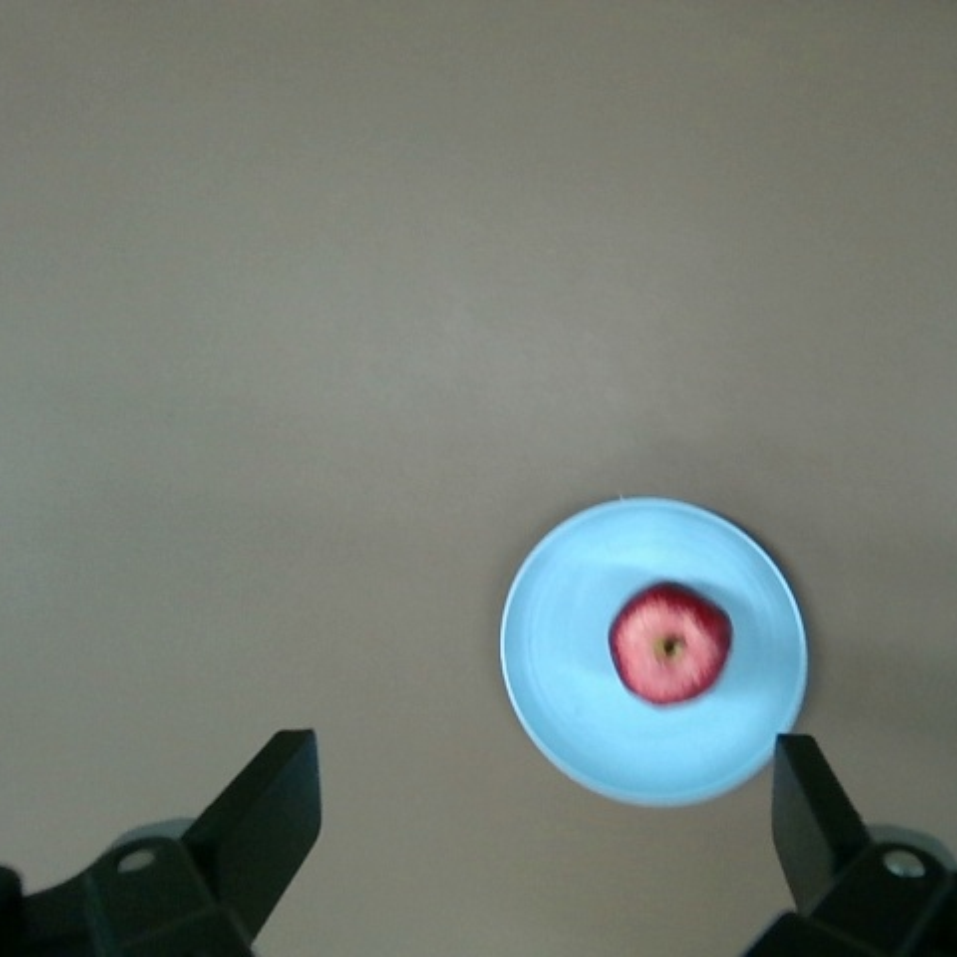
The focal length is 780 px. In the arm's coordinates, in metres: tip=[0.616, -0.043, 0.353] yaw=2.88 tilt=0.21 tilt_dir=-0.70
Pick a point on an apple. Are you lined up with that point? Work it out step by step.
Apple: pixel (670, 637)
Where the gripper would land: (672, 591)
Offset right in the image: about -0.001 m
Offset up in the image: about -0.025 m
Image right, in the arm's axes = (cos(yaw), sin(yaw)) = (cos(2.88), sin(2.88)) = (-0.966, 0.259)
Image up, in the arm's axes = (-sin(yaw), cos(yaw)) = (-0.259, -0.966)
Move = offset right * image right + offset up * image up = -0.001 * (-0.966, 0.259) + (-0.025) * (-0.259, -0.966) = (0.007, 0.024) m
New position = tip + move = (0.616, -0.043) + (0.007, 0.024) = (0.623, -0.019) m
Length of the move = sqrt(0.007^2 + 0.024^2) = 0.025 m
Lined up (within 0.02 m)? 0.025 >= 0.02, so no
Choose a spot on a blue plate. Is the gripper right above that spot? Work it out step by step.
Blue plate: pixel (638, 752)
Where the gripper would land: (672, 591)
Offset right in the image: about -0.031 m
Offset up in the image: about -0.118 m
Image right, in the arm's axes = (cos(yaw), sin(yaw)) = (cos(2.88), sin(2.88)) = (-0.966, 0.259)
Image up, in the arm's axes = (-sin(yaw), cos(yaw)) = (-0.259, -0.966)
Move = offset right * image right + offset up * image up = -0.031 * (-0.966, 0.259) + (-0.118) * (-0.259, -0.966) = (0.061, 0.106) m
New position = tip + move = (0.616, -0.043) + (0.061, 0.106) = (0.677, 0.063) m
Length of the move = sqrt(0.061^2 + 0.106^2) = 0.122 m
Lined up (within 0.02 m)? 0.122 >= 0.02, so no
